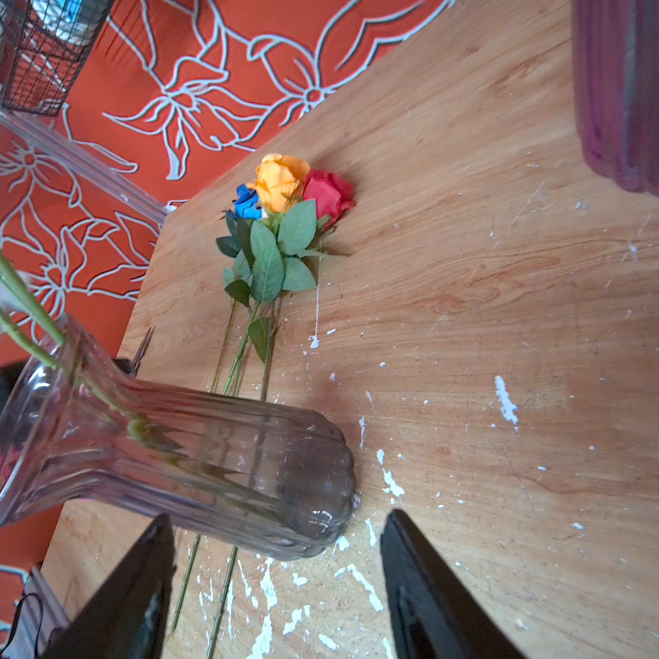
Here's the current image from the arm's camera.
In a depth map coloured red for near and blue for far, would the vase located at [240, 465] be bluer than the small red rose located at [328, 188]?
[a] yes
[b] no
[b]
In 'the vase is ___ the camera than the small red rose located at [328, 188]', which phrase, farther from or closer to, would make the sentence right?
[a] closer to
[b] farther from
[a]
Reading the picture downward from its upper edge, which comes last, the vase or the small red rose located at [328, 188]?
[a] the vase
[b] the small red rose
[a]
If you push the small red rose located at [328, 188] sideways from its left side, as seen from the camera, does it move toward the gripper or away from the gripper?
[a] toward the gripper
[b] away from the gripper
[b]
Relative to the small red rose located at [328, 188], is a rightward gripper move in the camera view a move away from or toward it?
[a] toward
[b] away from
[a]
